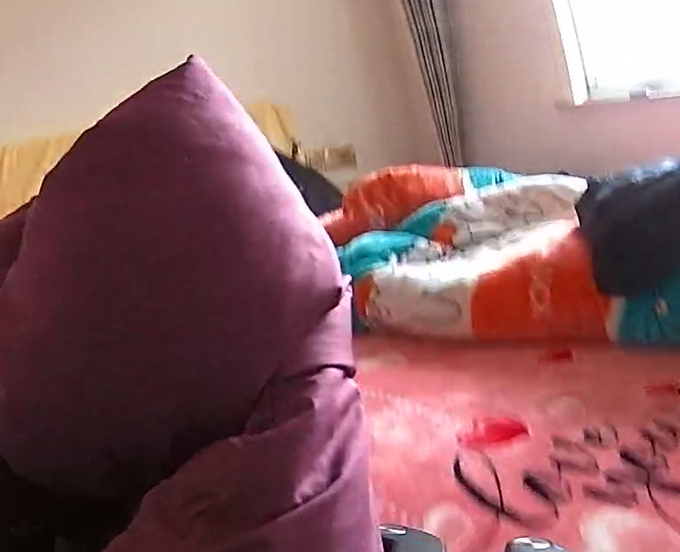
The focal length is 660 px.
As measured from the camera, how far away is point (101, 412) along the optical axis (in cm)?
8.8

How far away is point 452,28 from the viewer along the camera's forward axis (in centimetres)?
236.6

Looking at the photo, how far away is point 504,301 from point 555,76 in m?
1.641

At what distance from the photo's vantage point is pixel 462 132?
2.463 m

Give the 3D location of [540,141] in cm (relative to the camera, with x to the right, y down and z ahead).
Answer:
(71.9, -48.3, 224.0)

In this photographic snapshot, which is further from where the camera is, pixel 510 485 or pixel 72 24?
pixel 72 24

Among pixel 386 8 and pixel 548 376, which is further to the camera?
pixel 386 8

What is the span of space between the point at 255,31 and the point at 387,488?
1986 millimetres

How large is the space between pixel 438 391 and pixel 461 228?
0.365 metres

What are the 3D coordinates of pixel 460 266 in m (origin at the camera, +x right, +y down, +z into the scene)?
(0.160, -0.015, 0.862)

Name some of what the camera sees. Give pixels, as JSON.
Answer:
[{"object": "purple puffy coat", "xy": [153, 347]}]

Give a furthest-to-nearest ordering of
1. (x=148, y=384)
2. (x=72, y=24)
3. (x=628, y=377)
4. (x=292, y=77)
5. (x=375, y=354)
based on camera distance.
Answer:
(x=292, y=77) → (x=72, y=24) → (x=375, y=354) → (x=628, y=377) → (x=148, y=384)

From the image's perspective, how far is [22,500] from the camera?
9.0 cm

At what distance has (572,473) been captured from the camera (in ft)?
1.586

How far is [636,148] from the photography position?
1.986 m

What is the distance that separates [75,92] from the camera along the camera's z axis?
5.867 ft

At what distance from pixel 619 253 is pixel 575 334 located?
0.111 m

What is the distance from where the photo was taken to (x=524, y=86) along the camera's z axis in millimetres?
2233
